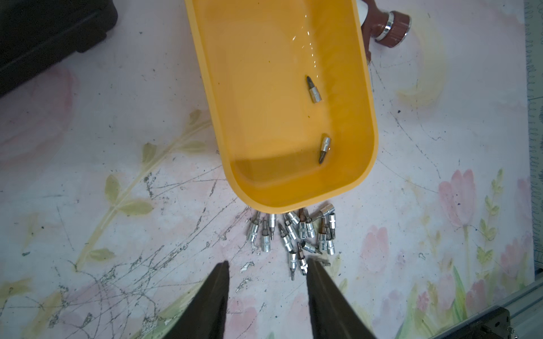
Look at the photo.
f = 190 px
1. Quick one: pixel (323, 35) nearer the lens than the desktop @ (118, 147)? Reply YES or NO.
NO.
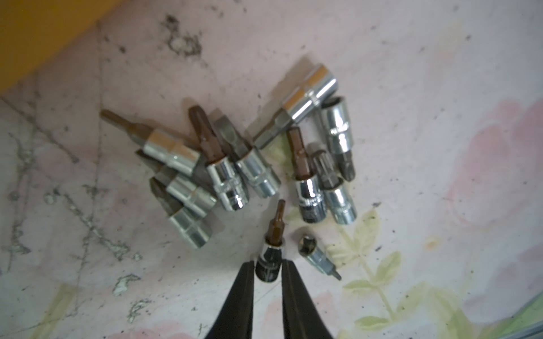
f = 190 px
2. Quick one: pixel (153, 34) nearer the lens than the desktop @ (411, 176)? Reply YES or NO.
YES.
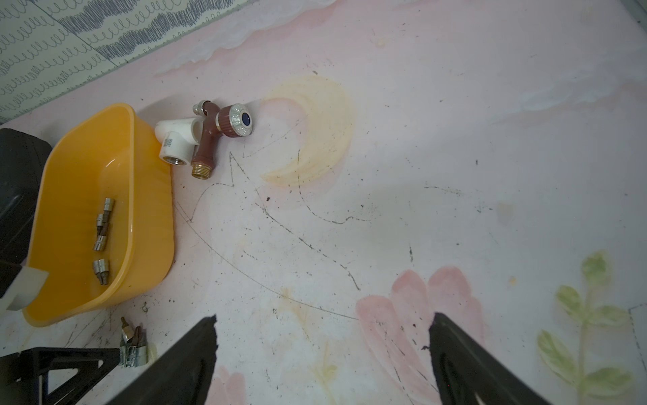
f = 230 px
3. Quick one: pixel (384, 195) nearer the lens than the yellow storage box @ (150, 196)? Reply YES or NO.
YES.
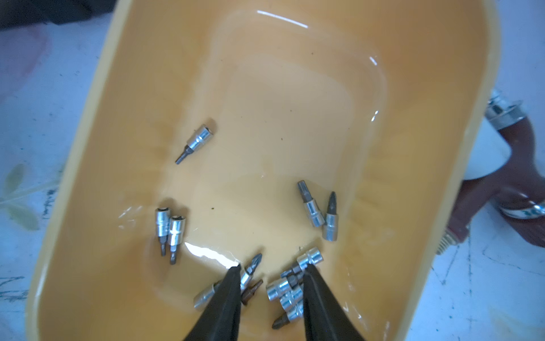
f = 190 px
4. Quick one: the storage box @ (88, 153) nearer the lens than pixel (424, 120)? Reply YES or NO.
YES.
